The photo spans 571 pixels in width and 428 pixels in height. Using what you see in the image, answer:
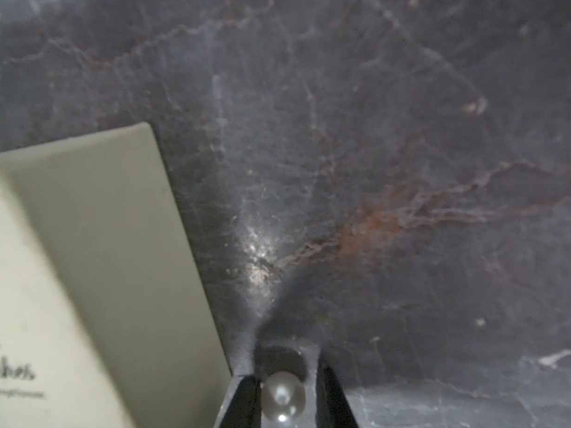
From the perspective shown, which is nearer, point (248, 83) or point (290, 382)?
point (248, 83)

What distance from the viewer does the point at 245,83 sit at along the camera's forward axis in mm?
67

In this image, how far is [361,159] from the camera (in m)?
0.068

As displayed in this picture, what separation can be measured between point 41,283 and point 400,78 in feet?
0.236

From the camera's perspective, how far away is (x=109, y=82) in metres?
0.073

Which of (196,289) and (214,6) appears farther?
(196,289)

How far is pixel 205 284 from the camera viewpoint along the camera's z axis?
9.0 centimetres

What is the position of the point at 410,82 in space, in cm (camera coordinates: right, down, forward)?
(2.4, -2.3, 6.1)

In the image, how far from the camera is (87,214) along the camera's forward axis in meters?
0.055

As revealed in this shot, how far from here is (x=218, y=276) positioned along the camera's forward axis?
3.46 inches

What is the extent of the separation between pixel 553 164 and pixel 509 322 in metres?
0.036

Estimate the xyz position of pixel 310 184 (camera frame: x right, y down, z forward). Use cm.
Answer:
(0.6, -0.6, 7.3)

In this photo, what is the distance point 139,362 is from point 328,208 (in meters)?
0.051

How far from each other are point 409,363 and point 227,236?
60 mm

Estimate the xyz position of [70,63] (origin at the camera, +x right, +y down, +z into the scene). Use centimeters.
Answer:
(-5.0, -3.2, 7.3)

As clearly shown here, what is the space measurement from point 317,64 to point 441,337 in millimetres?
69

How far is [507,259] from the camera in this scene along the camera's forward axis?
0.229 ft

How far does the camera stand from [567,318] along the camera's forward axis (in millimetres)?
72

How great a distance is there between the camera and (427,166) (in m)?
0.066

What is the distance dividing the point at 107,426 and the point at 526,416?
10.6cm
